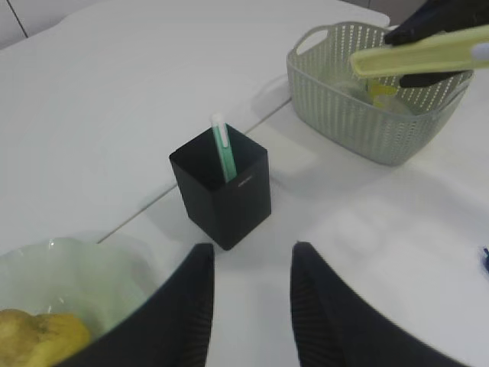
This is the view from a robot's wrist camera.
how far sideways is the basket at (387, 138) from the tool tip
In inches, please. Lining my fingers up with the basket takes a sideways move of 6.3 in right.
What distance along the pointing axis separates the jaws from the green pen, in inches? Counting only the direction the gripper points, the green pen is ahead of the jaw tips by 11.2 in.
Relative to where the hand is now, is the green pen left or right? With the gripper as reference, the green pen sits to the left.
Estimate how much forward motion is left before the fingertips draw even with the basket. In inches, please. The gripper's remaining advance to be level with the basket is 12.5 in.
